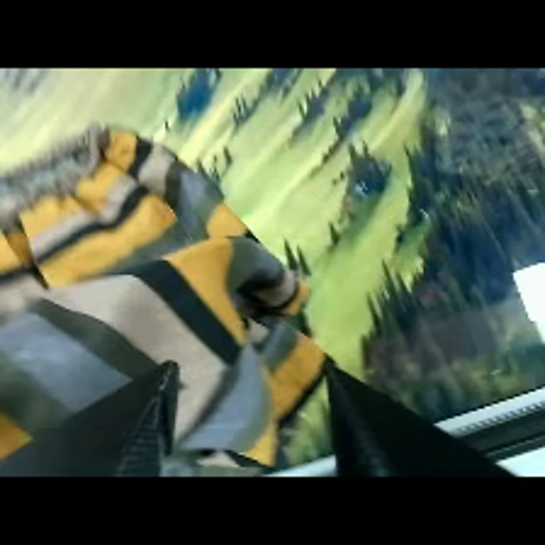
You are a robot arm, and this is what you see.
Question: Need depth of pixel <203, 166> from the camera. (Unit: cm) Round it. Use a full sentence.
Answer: Pixel <203, 166> appears at a camera distance of 50 centimetres.

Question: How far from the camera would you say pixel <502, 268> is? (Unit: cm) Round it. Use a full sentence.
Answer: In this image, the depth of pixel <502, 268> is roughly 47 centimetres.

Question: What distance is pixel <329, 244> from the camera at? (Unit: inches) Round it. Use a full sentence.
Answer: The camera sees pixel <329, 244> at a depth of 19 inches.

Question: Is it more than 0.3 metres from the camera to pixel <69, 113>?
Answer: yes

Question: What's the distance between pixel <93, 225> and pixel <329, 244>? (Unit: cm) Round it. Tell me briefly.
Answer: Straight-line distance, pixel <93, 225> to pixel <329, 244>: 20 centimetres.

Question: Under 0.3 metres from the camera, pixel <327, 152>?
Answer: no

